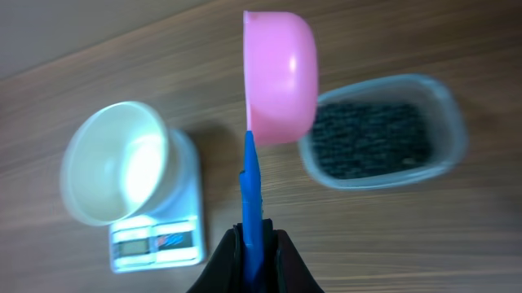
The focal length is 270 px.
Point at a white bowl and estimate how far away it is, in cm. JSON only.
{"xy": [117, 153], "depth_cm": 42.0}
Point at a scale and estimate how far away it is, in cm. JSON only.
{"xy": [157, 239], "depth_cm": 38.9}
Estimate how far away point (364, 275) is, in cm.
31.8
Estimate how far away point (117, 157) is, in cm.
42.0
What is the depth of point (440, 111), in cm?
28.2
